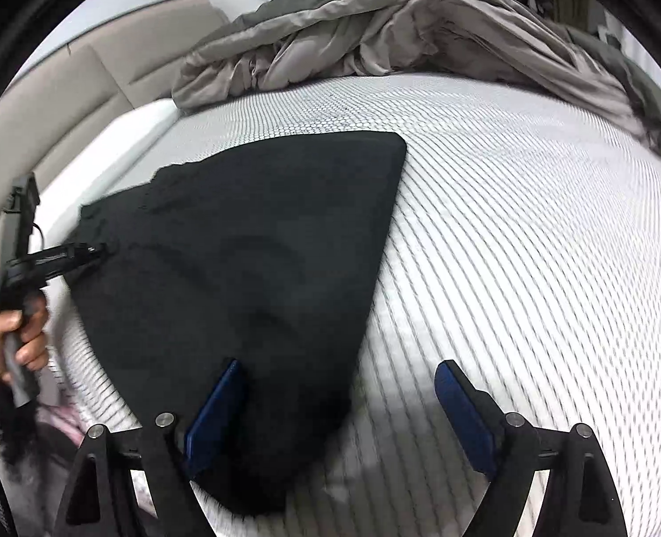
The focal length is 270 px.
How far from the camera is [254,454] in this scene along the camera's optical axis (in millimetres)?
88

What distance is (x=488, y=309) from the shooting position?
0.417 ft

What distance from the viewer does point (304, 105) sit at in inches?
17.28

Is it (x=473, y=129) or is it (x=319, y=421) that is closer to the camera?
(x=319, y=421)

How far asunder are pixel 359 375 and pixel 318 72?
66.2 cm

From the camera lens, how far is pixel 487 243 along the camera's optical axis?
0.513 ft

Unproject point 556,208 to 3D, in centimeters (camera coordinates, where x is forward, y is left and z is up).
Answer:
(16.4, -18.7, 5.5)

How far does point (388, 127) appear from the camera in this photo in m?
0.294

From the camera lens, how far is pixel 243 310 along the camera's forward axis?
12.8 centimetres

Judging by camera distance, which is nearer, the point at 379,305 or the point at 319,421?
the point at 319,421

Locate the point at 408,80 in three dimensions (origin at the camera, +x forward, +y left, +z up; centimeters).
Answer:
(44.7, -15.8, 39.2)

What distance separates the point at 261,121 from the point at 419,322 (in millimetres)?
458

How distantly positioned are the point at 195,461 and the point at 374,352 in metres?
0.092

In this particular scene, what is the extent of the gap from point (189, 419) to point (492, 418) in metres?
0.094

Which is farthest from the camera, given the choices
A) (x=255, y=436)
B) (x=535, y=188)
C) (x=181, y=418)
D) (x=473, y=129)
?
(x=473, y=129)

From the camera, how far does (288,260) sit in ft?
0.481

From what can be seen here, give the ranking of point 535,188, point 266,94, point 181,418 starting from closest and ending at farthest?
point 181,418, point 535,188, point 266,94

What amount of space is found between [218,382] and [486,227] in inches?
7.21

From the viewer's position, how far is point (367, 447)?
95 mm

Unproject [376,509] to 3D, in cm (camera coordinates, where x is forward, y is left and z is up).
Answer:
(7.6, -1.8, -9.7)

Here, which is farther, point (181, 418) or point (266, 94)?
point (266, 94)

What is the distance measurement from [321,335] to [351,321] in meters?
0.016

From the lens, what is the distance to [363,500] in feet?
0.263
